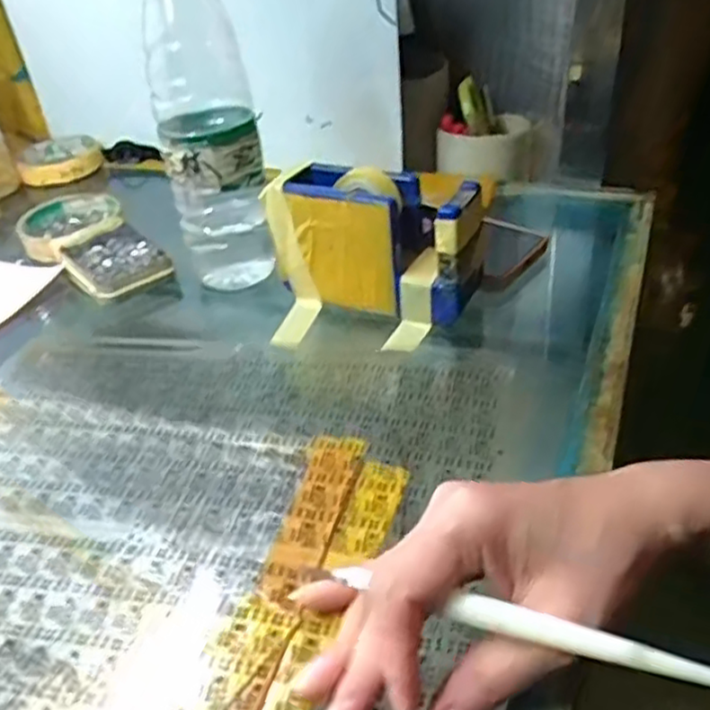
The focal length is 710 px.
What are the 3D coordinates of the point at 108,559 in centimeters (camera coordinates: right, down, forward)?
(-11.0, 9.1, 31.4)

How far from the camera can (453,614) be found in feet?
0.796

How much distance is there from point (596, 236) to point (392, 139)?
0.666 feet

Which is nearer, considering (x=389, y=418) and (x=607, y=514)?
(x=607, y=514)

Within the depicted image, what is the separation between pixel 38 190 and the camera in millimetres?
734

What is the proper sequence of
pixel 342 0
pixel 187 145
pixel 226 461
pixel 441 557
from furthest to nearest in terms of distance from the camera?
pixel 342 0, pixel 187 145, pixel 226 461, pixel 441 557

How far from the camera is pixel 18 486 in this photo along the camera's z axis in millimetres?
358

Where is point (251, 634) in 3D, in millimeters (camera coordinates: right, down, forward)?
(-41, 111, 280)

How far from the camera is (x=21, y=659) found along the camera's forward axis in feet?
0.915

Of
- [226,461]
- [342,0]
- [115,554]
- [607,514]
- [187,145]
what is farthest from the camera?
[342,0]

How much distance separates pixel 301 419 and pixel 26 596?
15.2cm

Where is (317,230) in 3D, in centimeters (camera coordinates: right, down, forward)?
(-2.4, -8.0, 45.2)

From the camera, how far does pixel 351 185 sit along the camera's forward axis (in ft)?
1.436

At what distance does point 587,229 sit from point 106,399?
41.6 centimetres

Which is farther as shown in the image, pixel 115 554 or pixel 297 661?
pixel 115 554

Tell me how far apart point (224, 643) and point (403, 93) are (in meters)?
0.491

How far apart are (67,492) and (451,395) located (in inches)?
8.05

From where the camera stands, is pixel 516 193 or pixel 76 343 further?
pixel 516 193

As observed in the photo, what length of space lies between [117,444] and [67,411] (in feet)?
0.162

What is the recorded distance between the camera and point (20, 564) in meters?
0.317

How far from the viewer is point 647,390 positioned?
61.5cm

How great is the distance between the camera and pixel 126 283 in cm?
50.9

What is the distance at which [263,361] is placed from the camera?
1.416 feet
